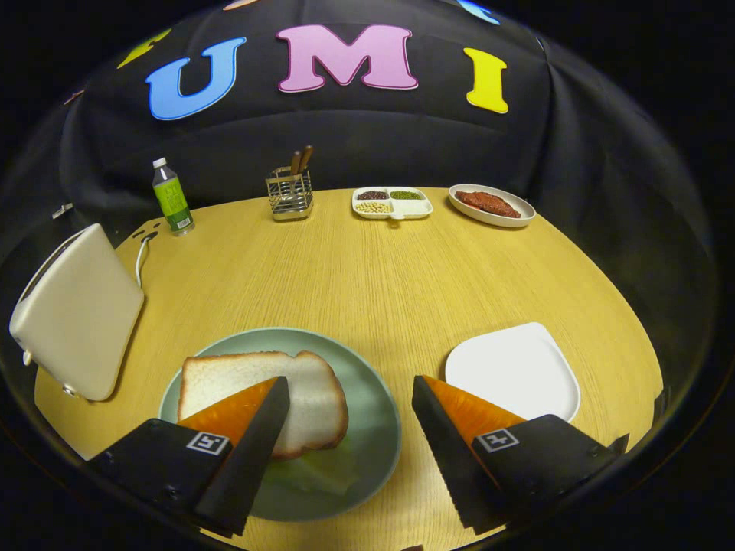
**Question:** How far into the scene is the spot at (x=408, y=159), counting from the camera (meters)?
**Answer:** Around 0.608 m

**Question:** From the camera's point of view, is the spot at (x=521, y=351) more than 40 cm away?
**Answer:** No

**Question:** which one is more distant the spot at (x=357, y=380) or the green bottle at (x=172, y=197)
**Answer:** The green bottle at (x=172, y=197)

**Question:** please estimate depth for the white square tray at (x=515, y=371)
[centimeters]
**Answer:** Around 20.6 cm

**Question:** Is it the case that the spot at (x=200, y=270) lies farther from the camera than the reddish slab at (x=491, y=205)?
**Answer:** No

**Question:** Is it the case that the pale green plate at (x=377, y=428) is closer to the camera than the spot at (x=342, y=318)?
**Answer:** Yes

